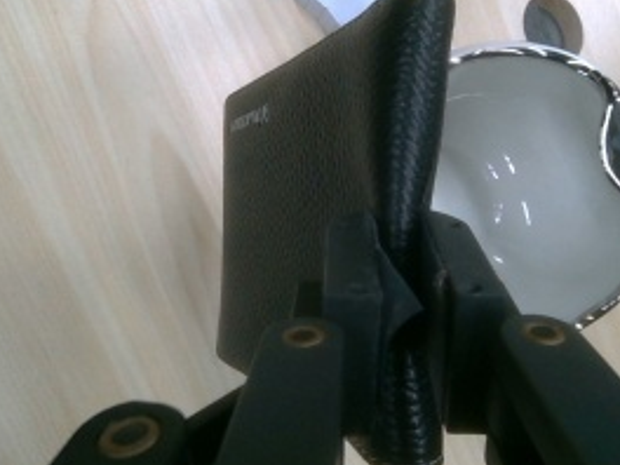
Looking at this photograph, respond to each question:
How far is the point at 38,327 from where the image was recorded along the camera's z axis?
0.238 meters

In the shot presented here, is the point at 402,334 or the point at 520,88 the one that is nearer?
the point at 402,334

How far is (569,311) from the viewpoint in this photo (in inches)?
8.73

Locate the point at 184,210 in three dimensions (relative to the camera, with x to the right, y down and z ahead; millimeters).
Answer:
(-61, -11, 256)

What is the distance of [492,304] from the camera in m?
0.073

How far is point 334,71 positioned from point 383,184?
0.141ft

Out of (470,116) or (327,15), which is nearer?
(470,116)

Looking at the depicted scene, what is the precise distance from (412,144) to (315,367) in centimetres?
5.3

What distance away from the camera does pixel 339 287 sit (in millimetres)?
77

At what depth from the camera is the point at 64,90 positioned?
244 millimetres

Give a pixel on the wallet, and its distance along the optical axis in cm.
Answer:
[320,172], 13.4 cm

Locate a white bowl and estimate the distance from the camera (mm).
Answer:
(543, 193), 240 mm

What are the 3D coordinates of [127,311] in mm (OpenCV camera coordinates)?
(-85, 37, 248)

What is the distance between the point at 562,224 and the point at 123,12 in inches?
9.29

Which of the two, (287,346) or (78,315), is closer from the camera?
(287,346)

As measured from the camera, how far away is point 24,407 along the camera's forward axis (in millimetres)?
236

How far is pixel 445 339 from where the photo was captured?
0.078 metres

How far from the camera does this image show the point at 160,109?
0.255m

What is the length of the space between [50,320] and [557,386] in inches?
9.20
